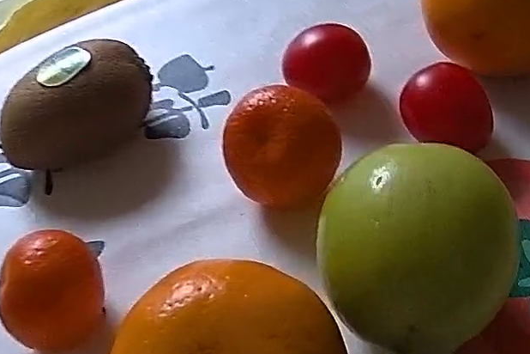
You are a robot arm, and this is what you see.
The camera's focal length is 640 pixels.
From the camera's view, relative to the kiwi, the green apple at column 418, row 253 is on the right.
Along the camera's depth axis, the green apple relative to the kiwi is closer.
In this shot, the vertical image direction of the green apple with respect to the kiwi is down.
